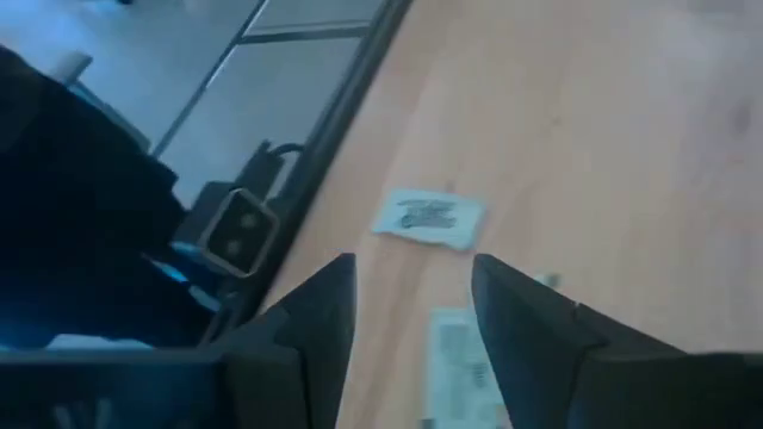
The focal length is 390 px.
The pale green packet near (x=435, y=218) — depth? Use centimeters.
about 22.9 cm
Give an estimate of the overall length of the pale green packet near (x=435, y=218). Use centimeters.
about 6.1 cm
